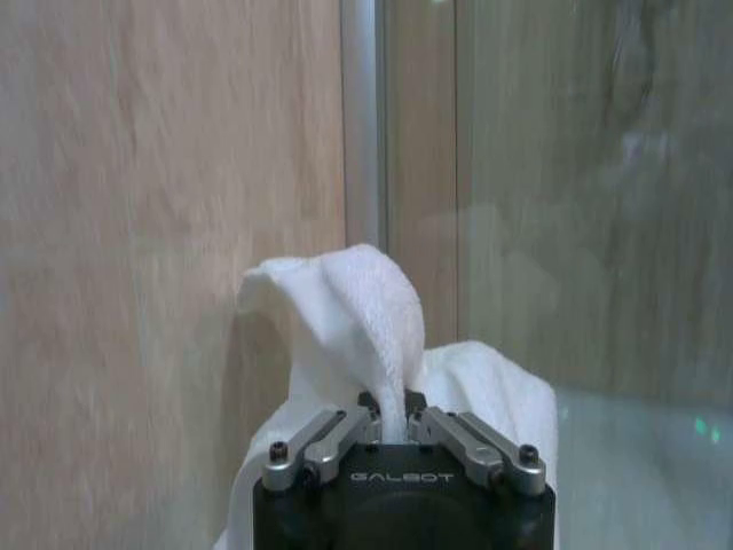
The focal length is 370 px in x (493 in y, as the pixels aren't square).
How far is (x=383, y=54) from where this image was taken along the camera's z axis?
16.39 inches

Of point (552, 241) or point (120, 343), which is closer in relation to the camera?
point (120, 343)

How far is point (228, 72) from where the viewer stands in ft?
0.922

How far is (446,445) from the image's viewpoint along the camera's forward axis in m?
0.151

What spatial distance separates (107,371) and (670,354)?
1.464 ft

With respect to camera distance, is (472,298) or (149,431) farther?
(472,298)

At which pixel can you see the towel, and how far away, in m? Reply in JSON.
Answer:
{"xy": [361, 332], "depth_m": 0.186}

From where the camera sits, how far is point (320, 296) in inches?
7.81

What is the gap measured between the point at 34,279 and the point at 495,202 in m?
0.369

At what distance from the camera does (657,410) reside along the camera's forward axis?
13.87 inches

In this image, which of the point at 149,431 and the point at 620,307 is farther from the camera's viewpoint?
the point at 620,307

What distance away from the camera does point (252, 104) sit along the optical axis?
0.304 m

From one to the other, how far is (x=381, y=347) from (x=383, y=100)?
29.7 centimetres

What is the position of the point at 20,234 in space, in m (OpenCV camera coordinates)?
(-0.166, -0.016, 0.178)

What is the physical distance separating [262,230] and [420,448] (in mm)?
222

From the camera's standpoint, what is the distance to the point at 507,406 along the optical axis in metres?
0.212

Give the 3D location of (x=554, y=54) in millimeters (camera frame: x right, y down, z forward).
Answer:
(178, -163, 362)

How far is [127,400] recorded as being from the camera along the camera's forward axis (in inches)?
8.90
